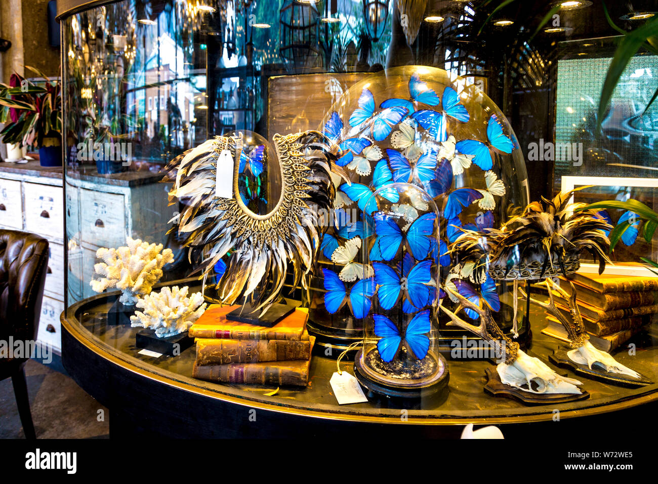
the butterfly display case at 432,161 width (real) - 0.39 meters
longest side of the butterfly display case at 432,161 - 0.55 meters
length of the leather-bound book at 258,372 - 0.22 meters
the butterfly display case at 432,161 or the branching coral piece at 131,269 farther away - the branching coral piece
